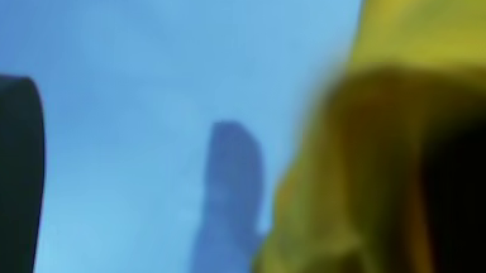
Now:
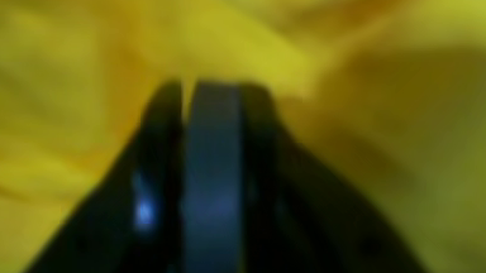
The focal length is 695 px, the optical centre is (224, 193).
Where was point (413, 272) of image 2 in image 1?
on the gripper
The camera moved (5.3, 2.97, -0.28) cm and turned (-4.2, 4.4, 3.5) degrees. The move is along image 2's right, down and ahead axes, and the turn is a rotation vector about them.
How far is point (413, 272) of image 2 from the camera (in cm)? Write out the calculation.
Same point in image 1: it moves with the camera, so can't triangulate
Depth by eye ≈ 7.7 cm
